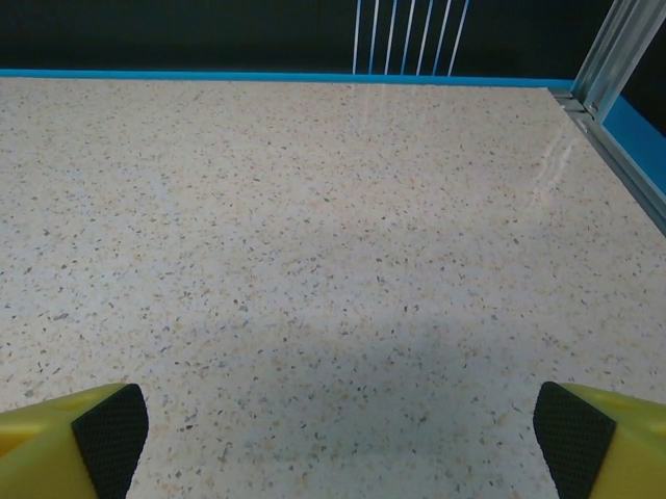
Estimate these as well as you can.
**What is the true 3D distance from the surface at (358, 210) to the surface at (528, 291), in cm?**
12.5 centimeters

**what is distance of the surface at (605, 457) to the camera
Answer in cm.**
7.0 centimeters

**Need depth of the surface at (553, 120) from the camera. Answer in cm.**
39.4 centimeters

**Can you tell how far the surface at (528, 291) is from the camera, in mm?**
255 millimeters

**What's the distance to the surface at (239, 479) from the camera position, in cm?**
17.8 centimeters

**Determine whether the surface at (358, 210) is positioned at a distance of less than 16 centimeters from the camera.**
no

